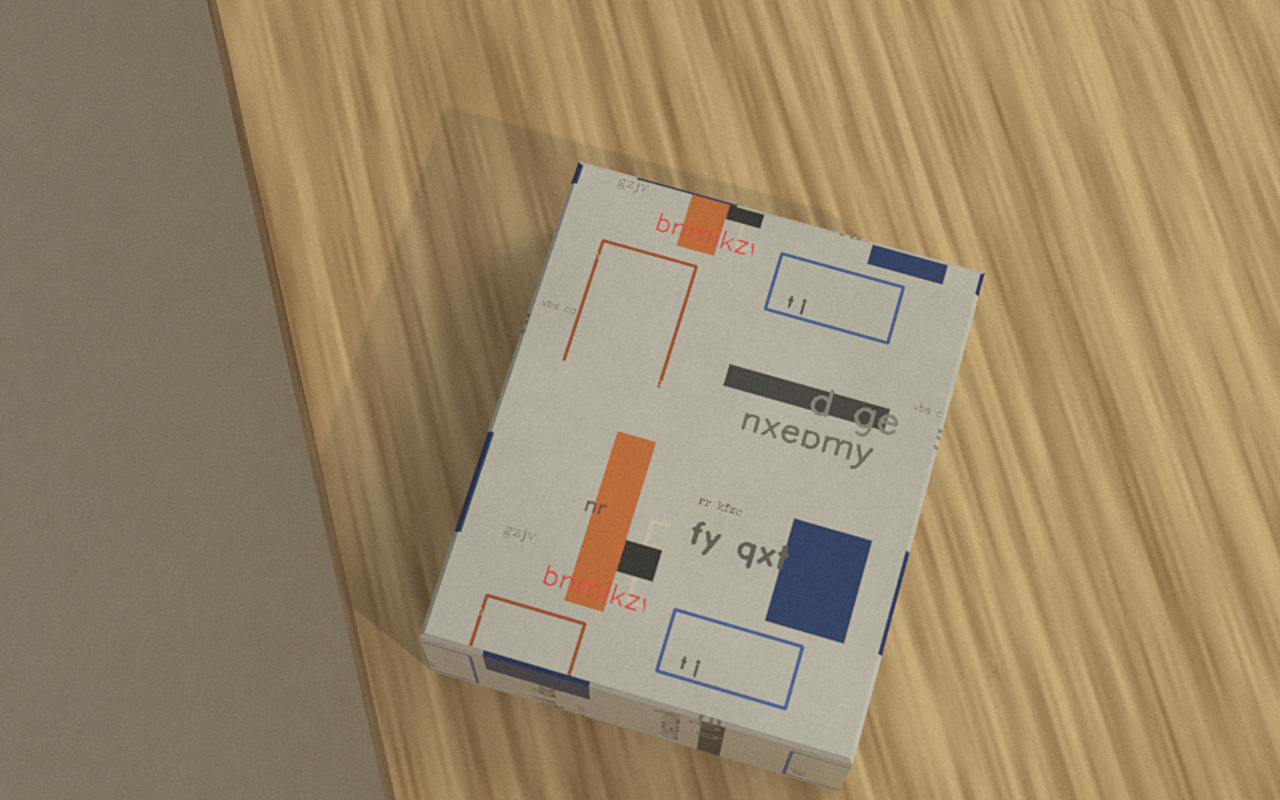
Prompt: Next, the distance between the point at (1221, 37) and the box located at (704, 475). I need it in cm. Digits only.
Response: 14.7

Prompt: Which is nearer to us in this shot, the point at (668, 633) or the point at (497, 145)?
Response: point at (668, 633)

Prompt: Estimate the camera's range to the box located at (704, 475). I need it in cm. Digits only.
Response: 39.9

Prompt: Need the closer of the point at (471, 659) and the point at (227, 235) to the camera.
Response: point at (471, 659)

